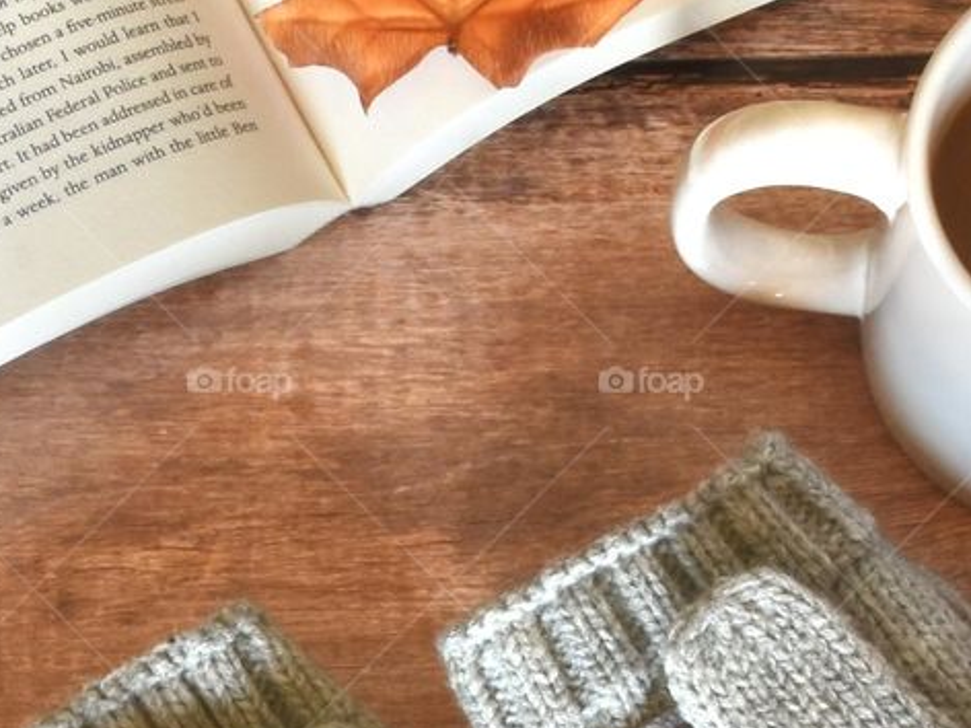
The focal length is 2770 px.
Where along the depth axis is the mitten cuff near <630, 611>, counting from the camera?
about 21.6 inches
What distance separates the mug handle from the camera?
about 20.4 inches
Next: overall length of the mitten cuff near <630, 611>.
about 3.4 inches
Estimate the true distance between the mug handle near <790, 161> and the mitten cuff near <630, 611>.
about 3.8 inches
